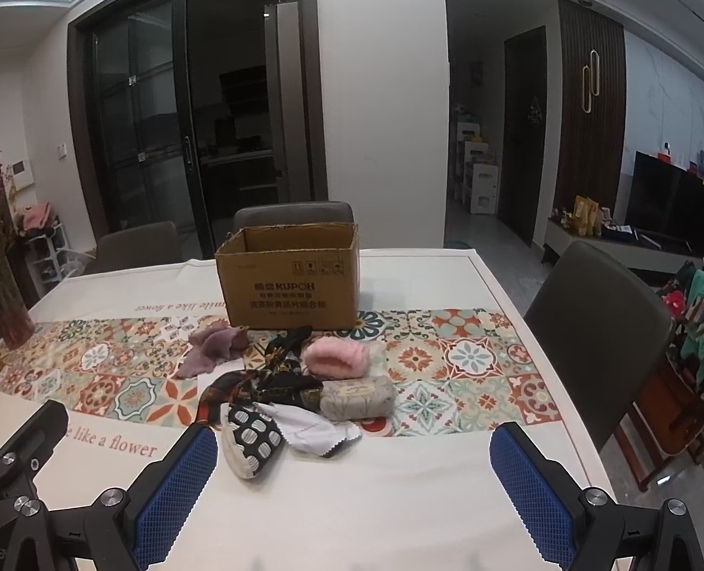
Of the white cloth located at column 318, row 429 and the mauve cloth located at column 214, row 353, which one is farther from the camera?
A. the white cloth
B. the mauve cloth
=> B.
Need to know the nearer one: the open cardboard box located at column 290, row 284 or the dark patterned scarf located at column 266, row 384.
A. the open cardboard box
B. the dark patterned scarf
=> B.
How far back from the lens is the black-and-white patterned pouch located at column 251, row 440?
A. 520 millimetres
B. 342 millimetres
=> B.
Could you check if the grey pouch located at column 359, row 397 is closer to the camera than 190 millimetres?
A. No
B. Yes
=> A.
